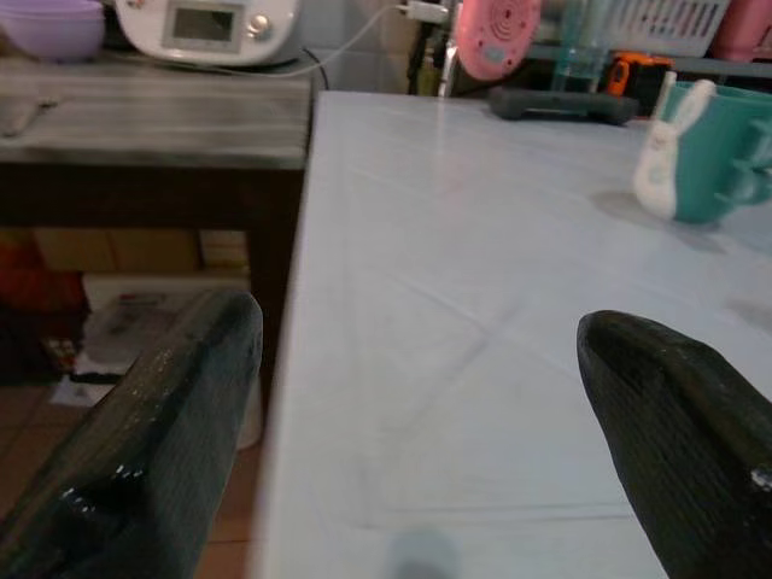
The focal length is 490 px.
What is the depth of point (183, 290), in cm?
101.2
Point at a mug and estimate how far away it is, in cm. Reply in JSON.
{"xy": [714, 168], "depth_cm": 32.9}
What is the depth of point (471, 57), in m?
0.684
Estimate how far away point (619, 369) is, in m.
0.085
